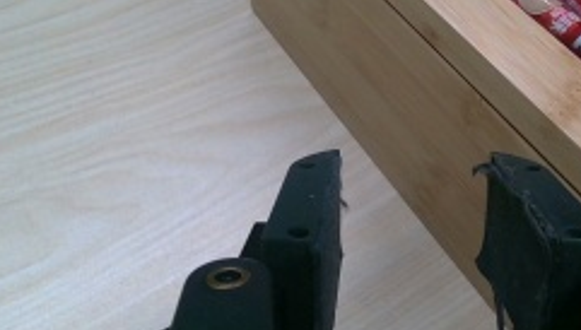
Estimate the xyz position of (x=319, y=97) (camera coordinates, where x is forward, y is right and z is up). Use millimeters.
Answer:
(239, 14, 31)

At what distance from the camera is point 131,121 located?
23.1 cm

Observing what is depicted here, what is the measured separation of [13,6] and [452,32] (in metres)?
0.225

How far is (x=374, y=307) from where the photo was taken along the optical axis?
0.182 metres

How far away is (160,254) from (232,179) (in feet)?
0.130

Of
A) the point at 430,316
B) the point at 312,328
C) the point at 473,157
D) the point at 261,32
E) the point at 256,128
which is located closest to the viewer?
the point at 312,328

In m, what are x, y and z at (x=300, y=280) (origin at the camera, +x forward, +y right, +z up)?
(0.076, 0.002, -0.017)

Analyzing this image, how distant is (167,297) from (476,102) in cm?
12.1

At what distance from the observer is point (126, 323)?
18.1 centimetres

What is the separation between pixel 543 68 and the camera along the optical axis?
128mm

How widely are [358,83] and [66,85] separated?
13.0cm

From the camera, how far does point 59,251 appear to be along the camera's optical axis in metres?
0.197

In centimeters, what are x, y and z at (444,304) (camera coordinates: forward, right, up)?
(18.1, 5.6, -5.0)

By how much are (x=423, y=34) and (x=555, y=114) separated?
1.89 inches

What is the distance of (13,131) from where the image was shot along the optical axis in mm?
229

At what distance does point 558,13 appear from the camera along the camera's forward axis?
14.9 cm

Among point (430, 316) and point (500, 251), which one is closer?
point (500, 251)

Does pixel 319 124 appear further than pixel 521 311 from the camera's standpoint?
Yes

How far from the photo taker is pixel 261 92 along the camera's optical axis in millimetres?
240

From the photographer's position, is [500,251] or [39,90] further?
[39,90]

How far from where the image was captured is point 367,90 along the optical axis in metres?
0.196

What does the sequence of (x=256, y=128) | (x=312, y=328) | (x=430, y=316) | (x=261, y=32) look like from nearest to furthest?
(x=312, y=328) < (x=430, y=316) < (x=256, y=128) < (x=261, y=32)

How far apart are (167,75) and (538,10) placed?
0.162 m
